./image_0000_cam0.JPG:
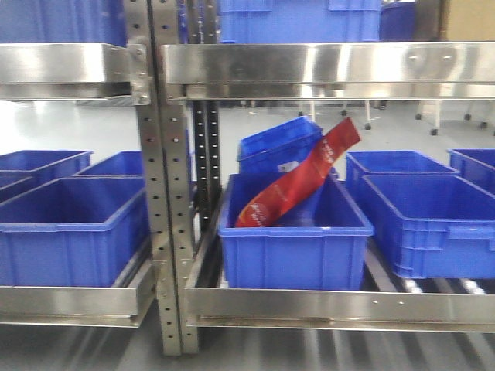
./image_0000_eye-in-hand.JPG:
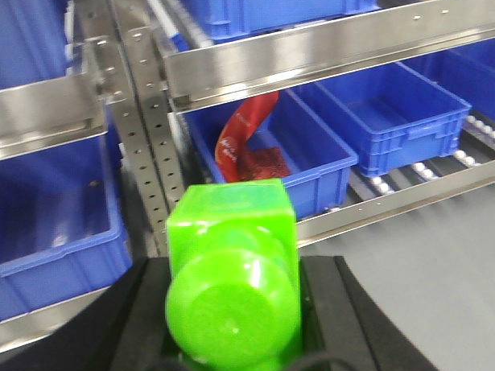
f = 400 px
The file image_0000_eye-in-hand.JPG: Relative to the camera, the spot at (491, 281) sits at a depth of 1.23 m.
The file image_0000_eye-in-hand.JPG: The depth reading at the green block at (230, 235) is 0.10 m.
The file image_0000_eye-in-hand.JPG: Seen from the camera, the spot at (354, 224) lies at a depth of 1.22 m.
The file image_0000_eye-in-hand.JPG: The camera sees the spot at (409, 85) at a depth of 1.36 m.
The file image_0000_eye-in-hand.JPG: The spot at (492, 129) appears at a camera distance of 1.40 m.
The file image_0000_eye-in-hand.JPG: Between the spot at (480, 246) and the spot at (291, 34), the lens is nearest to the spot at (291, 34).
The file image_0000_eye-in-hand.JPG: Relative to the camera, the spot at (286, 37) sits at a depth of 0.67 m.
